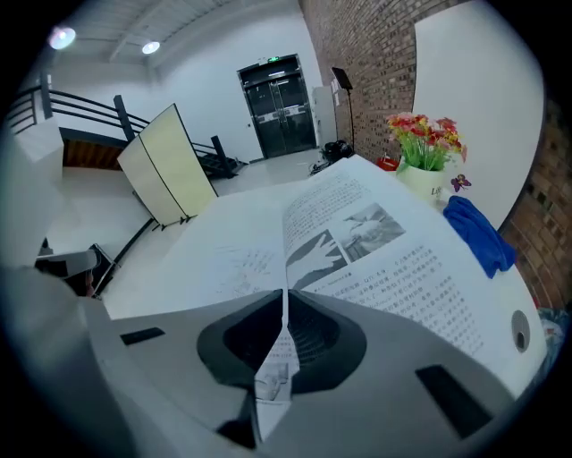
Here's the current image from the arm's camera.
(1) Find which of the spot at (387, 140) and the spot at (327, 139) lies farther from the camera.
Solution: The spot at (327, 139)
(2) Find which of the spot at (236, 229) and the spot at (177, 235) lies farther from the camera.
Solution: The spot at (177, 235)
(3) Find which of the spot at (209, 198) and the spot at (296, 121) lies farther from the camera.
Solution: The spot at (296, 121)
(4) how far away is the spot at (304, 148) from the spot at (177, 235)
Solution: Approx. 4.56 m
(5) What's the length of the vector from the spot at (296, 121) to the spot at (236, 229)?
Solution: Approx. 4.97 m
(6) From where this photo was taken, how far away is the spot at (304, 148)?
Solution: Approx. 4.40 m
